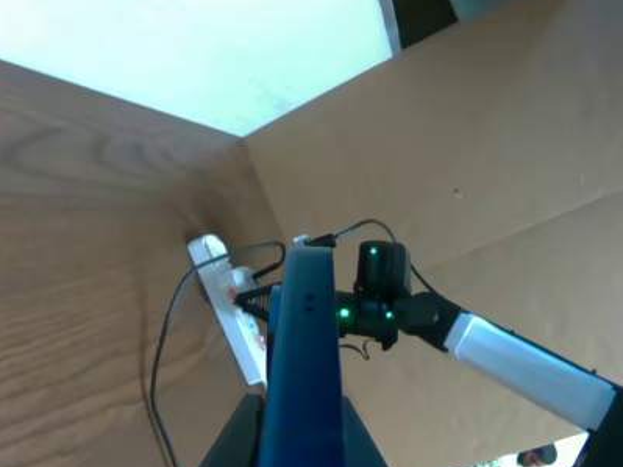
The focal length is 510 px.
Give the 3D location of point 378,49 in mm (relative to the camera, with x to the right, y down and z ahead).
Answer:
(127, -349, 968)

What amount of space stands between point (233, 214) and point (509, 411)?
0.675 metres

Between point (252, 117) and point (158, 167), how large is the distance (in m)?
0.367

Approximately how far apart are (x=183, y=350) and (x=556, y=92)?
0.814 metres

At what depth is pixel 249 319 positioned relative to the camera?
70.7cm

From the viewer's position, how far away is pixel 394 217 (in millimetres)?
1047

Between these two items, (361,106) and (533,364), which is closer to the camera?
(533,364)

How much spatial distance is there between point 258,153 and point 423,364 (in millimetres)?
572

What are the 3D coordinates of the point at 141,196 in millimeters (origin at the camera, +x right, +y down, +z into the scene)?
(-214, -47, 633)

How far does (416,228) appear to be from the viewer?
3.399ft

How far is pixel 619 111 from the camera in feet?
3.039

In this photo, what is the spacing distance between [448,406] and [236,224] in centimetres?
58.2

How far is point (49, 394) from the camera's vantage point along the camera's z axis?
0.376m

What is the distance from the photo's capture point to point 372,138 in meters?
1.050

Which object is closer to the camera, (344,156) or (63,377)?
(63,377)

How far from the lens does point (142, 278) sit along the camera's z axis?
562 millimetres

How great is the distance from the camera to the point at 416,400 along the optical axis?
3.497 ft

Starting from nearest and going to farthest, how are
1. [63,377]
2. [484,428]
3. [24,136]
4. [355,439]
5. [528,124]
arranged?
[355,439] < [63,377] < [24,136] < [528,124] < [484,428]

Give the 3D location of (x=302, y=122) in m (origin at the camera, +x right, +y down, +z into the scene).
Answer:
(-0.021, -0.236, 1.086)

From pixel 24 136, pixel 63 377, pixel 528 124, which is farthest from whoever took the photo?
pixel 528 124

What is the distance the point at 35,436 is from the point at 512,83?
950 millimetres

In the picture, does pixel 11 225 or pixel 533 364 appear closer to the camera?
pixel 11 225

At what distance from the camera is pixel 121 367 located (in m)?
0.466
